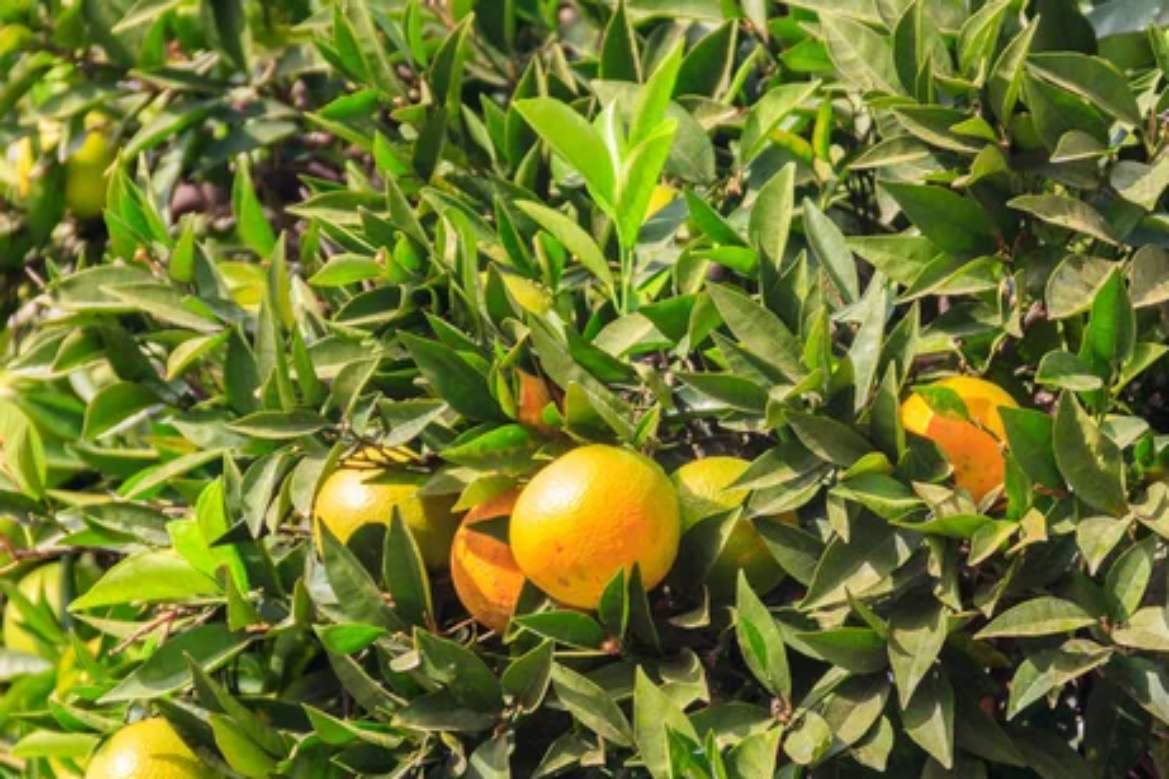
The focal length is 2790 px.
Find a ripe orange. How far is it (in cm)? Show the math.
Location: (597, 523)
Edges: (516, 554), (675, 490)
Size in pixels = sqrt((675 - 516)**2 + (554 - 490)**2) = 171 px
Physical size ~ 7.4 cm
Distance from the camera = focal length * physical size / size in pixels = 2790 * 7.4 / 171 = 120.7 cm
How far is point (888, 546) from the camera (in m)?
1.195
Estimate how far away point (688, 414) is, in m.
1.263
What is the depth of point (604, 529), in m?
1.185
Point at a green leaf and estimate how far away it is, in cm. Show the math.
Location: (148, 582)
Edges: (69, 605), (209, 577)
Size in pixels = sqrt((209 - 69)**2 + (605 - 577)**2) = 143 px
Physical size ~ 6.8 cm
Distance from the camera = focal length * physical size / size in pixels = 2790 * 6.8 / 143 = 132.7 cm
